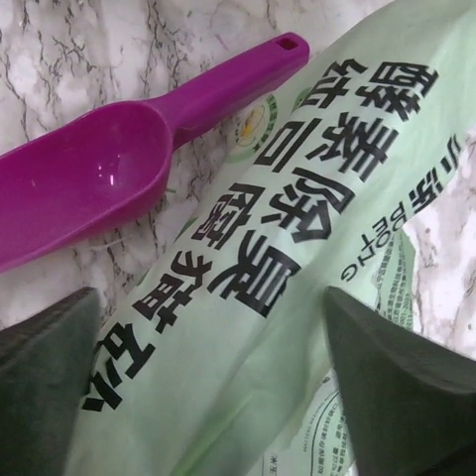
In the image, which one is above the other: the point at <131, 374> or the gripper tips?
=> the gripper tips
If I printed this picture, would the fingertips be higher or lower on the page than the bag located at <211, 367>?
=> higher
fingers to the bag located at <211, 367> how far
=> 35 mm
